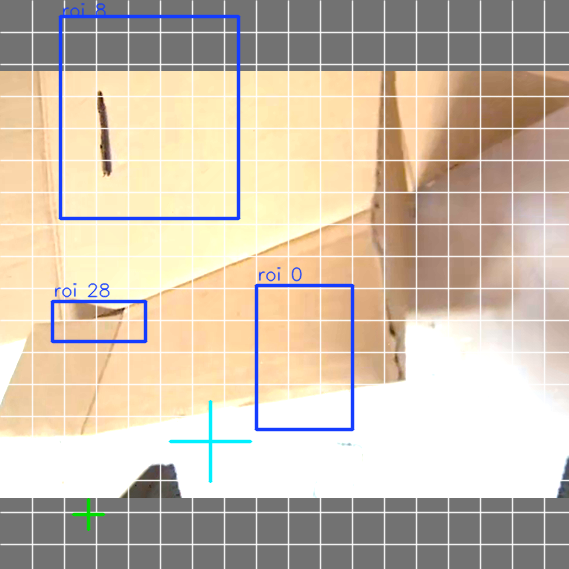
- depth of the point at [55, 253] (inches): 11.1
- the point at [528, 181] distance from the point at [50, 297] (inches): 9.5
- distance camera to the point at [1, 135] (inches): 12.1
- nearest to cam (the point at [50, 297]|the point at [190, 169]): point at [190, 169]
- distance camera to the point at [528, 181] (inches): 4.7
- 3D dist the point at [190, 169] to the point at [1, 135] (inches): 6.4
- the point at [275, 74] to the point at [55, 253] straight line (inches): 6.5
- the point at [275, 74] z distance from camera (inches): 6.6
